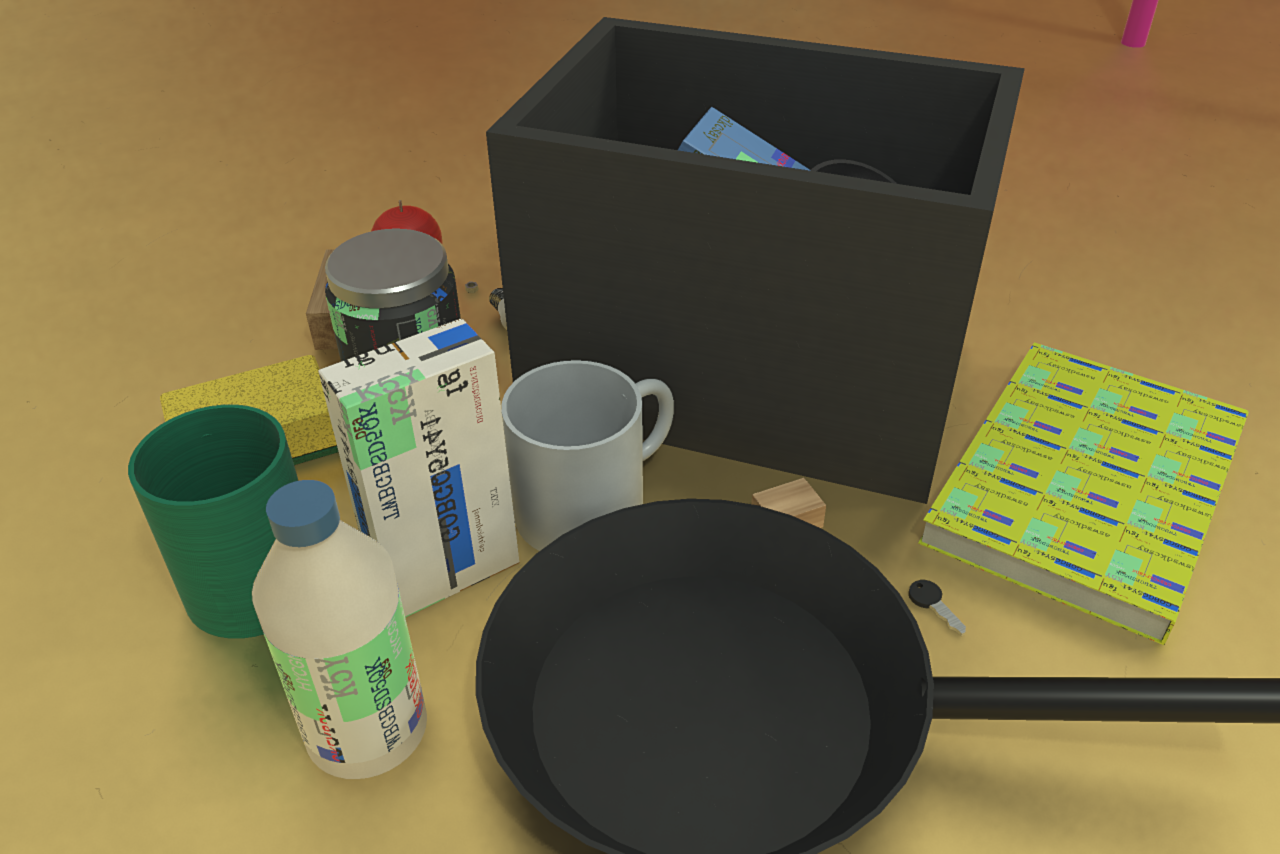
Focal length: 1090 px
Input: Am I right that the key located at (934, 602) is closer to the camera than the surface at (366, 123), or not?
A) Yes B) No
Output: A
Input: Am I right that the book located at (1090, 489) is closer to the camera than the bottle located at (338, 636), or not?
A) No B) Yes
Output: A
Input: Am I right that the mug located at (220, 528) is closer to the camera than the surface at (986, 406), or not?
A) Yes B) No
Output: A
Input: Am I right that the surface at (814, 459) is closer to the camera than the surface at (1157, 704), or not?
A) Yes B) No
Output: B
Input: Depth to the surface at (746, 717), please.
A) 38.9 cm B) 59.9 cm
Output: B
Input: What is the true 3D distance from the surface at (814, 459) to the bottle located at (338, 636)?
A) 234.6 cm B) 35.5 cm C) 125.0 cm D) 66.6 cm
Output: B
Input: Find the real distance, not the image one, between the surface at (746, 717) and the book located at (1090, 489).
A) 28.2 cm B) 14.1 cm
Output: A
